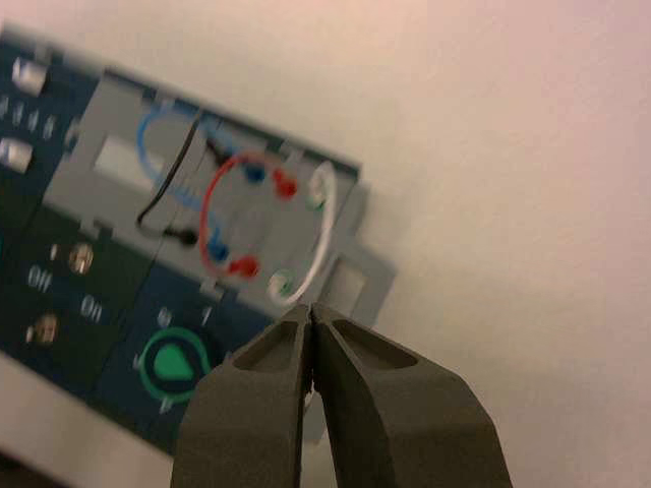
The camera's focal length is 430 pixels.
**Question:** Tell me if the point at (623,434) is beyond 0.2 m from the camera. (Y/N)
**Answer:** Y

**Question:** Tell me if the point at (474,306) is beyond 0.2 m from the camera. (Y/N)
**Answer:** Y

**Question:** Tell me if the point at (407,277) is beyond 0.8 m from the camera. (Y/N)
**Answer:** N

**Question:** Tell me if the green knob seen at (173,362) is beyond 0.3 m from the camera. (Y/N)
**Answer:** N

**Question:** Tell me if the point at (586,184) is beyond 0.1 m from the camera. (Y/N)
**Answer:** Y

